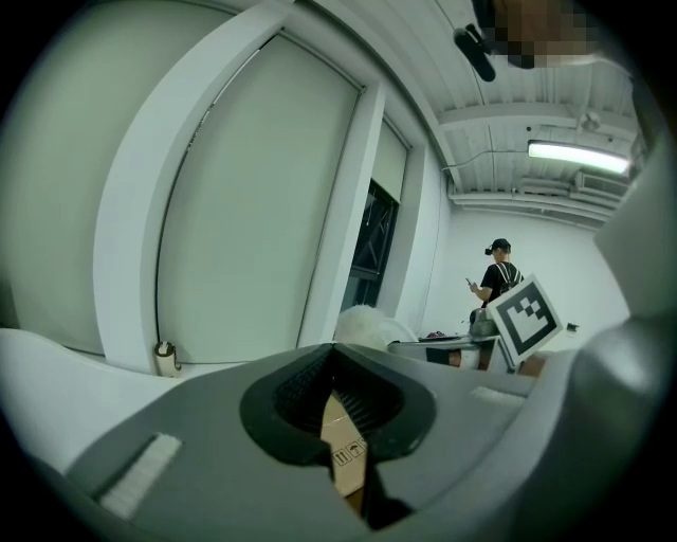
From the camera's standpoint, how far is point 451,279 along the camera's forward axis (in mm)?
2327

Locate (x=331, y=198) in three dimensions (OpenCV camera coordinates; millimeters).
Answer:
(-37, -450, 963)

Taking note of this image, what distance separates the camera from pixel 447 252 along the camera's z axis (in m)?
2.412

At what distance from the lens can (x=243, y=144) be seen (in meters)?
0.588

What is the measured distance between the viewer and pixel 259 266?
767 millimetres

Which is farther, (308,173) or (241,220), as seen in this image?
(308,173)

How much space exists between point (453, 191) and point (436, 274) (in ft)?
4.710

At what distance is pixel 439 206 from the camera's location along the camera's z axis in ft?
6.187

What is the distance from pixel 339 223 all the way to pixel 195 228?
0.721 metres

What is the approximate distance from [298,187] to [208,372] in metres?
1.114

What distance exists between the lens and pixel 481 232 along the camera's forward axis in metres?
2.093

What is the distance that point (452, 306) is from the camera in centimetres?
225.3

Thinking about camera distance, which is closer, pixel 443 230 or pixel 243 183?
pixel 243 183

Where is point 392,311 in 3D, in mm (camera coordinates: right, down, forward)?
(549, 423, 1504)

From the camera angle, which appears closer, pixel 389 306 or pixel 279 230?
pixel 279 230

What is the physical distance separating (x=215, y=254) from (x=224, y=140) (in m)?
0.545

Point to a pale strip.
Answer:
(131, 477)

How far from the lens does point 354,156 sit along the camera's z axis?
2.893 feet
